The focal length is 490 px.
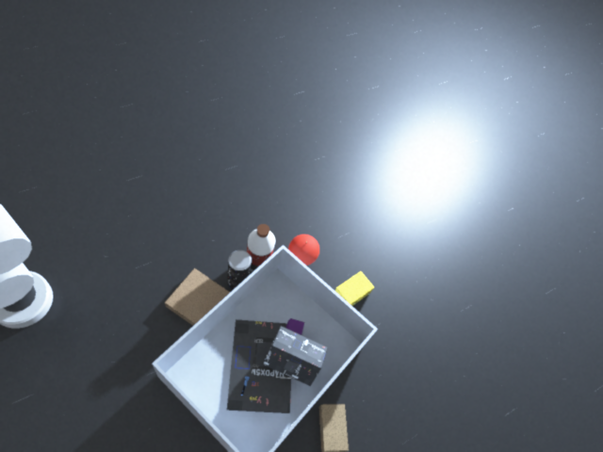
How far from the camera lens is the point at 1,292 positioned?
3.188 feet

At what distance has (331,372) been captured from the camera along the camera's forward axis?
1169 millimetres

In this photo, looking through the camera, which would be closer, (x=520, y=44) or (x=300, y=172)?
(x=300, y=172)

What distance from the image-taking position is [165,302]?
116.7 centimetres

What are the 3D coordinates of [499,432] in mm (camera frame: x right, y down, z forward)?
(475, 495, 1161)

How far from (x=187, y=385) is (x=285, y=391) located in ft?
0.741

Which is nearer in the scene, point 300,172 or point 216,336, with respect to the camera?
point 216,336

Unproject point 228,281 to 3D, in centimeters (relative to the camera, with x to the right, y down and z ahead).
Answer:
(-18.3, 13.8, 121.7)

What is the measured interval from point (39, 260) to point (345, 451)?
865mm

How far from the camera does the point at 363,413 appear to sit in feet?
3.724

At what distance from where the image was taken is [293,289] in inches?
49.64

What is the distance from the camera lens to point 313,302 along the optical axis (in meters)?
1.251

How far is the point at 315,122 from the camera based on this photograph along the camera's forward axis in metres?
1.562

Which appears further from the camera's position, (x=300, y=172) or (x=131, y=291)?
(x=300, y=172)

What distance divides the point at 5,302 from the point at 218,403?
498mm

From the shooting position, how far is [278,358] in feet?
3.577

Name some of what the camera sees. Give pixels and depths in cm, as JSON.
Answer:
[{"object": "bottle", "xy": [260, 246], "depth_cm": 115.6}, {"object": "box", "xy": [333, 428], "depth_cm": 108.1}, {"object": "can", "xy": [238, 267], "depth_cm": 112.5}, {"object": "sponge", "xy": [355, 289], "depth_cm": 124.6}]

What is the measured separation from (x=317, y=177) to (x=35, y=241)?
77.9cm
